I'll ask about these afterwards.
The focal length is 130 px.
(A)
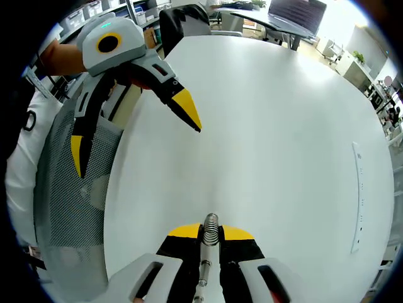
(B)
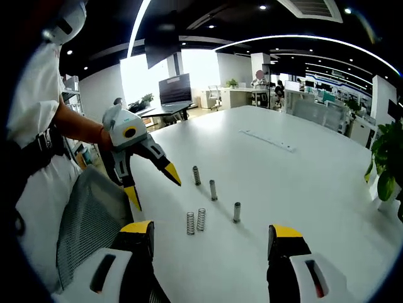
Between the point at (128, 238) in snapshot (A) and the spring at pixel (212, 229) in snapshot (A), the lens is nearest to the spring at pixel (212, 229) in snapshot (A).
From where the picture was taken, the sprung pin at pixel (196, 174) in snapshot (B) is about 35.3 centimeters away.
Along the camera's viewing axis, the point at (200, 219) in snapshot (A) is 18.3 centimeters out.
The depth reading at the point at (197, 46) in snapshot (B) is 351.4 centimeters.
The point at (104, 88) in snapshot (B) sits 259.6 centimeters from the camera.
